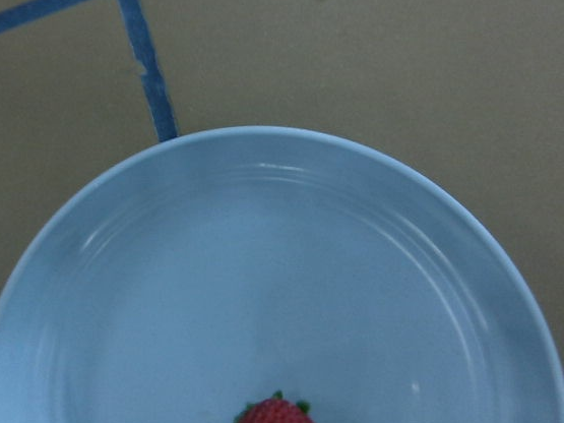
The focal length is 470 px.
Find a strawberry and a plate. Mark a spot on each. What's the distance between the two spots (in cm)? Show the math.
Strawberry: pixel (271, 413), depth ≈ 17.6 cm
Plate: pixel (235, 265), depth ≈ 18.7 cm
Difference across the image ≈ 5.5 cm
Depth difference = 18.7 − 17.6 = 1.1 cm
Straight-line distance = √(difference across the image² + depth difference²) = √(5.5² + 1.1²) = 5.6 cm
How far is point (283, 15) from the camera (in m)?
0.202
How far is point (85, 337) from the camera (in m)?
0.187
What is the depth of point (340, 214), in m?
0.183
